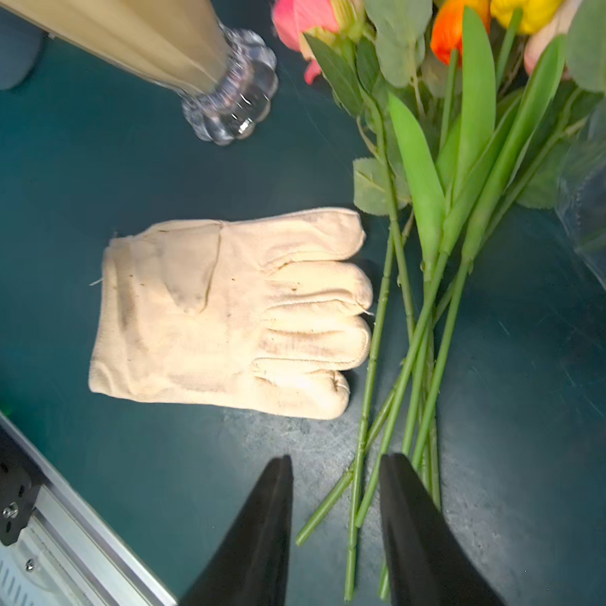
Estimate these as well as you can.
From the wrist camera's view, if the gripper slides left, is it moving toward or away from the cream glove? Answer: Toward
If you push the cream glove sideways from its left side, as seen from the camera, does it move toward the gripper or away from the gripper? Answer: Toward the gripper
